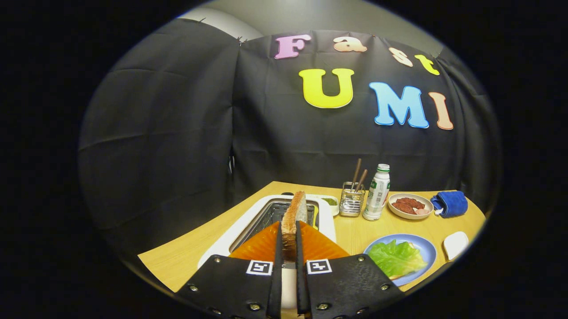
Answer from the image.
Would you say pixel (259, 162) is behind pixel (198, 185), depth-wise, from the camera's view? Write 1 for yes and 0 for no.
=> 1
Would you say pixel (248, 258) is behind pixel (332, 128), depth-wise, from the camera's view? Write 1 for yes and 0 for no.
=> 0
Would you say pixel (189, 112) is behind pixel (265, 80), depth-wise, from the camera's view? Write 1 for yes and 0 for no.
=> 0
